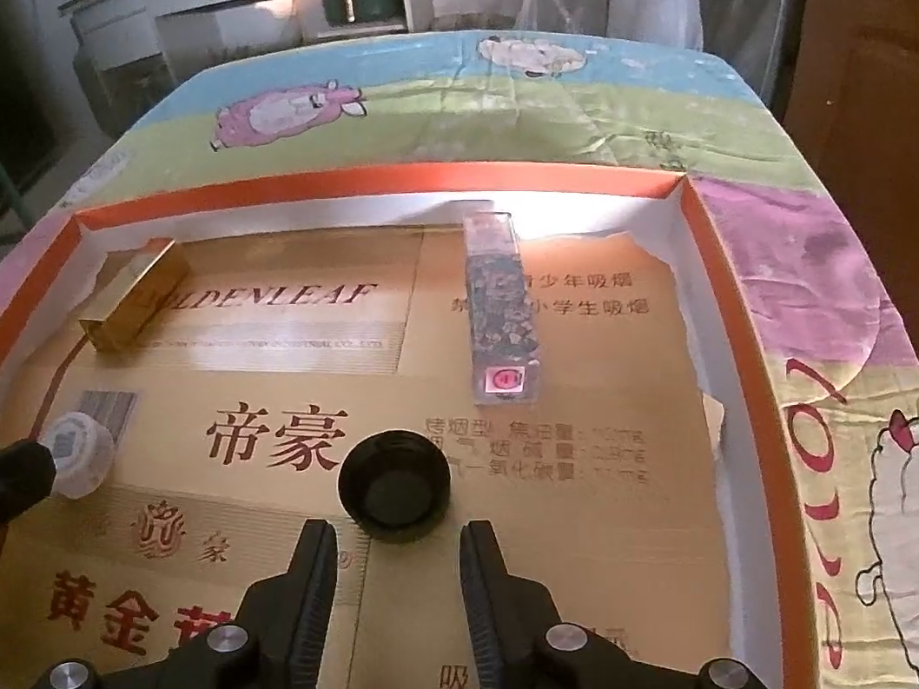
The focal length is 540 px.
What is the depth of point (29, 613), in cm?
14.5
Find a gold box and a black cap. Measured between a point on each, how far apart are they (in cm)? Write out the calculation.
Gold box: at (119, 309), depth ≈ 19.9 cm
Black cap: at (394, 478), depth ≈ 14.6 cm
Offset in the image plane ≈ 12.9 cm
Depth offset = 19.9 − 14.6 = 5.3 cm
Distance = √(offset in the image plane² + depth offset²) = √(12.9² + 5.3²) = 13.9 cm
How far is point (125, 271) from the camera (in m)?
0.213
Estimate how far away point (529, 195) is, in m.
0.203
